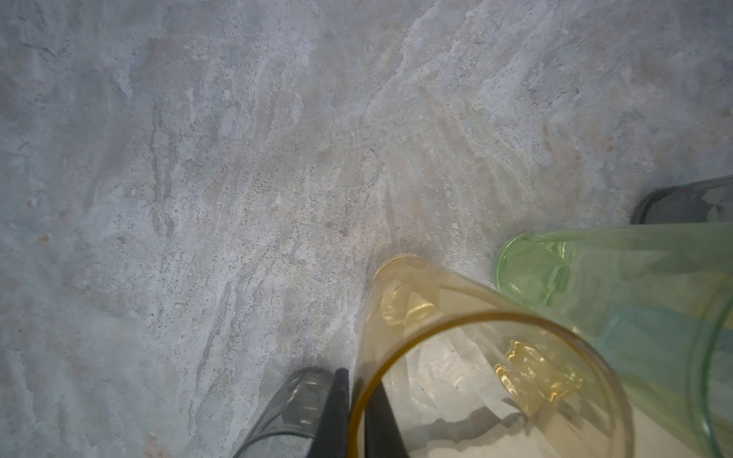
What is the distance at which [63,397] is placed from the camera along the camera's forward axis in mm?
223

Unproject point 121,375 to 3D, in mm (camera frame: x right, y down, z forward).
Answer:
(-207, 115, 221)

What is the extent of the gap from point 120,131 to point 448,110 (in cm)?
26.4

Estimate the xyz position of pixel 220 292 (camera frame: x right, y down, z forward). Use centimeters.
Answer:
(-11.8, 4.7, 21.5)

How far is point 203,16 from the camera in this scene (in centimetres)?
20.1

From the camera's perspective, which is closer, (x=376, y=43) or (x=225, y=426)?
(x=376, y=43)

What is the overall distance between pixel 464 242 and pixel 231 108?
214 mm

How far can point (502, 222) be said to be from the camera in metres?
0.210

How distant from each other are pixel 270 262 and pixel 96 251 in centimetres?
14.6

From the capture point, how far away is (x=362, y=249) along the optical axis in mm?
212

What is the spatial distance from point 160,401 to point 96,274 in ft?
0.380

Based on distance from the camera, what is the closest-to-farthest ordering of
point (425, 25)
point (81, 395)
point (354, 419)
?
point (354, 419), point (425, 25), point (81, 395)

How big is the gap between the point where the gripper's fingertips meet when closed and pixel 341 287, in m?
0.121

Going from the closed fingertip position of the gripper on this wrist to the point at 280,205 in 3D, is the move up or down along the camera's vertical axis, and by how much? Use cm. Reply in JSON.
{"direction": "up", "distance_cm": 7.1}

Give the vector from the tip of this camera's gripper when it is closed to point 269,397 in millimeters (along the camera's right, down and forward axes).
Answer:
(-79, 82, 126)

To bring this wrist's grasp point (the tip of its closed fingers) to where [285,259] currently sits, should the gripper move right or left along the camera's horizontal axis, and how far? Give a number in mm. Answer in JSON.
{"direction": "left", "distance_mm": 63}

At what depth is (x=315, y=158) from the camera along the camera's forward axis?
0.208 m

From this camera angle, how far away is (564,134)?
0.206m

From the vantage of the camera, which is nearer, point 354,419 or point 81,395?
point 354,419

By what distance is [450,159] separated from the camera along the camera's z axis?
0.207 meters

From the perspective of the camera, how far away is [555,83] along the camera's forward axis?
203mm

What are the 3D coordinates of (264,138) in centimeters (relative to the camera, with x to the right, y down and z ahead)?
(-7.8, -7.1, 20.7)

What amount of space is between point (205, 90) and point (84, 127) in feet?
0.335

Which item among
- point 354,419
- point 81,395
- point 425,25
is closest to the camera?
point 354,419

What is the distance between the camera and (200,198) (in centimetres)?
21.0

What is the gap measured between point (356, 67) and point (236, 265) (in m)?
0.179

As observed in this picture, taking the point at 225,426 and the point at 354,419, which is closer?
the point at 354,419
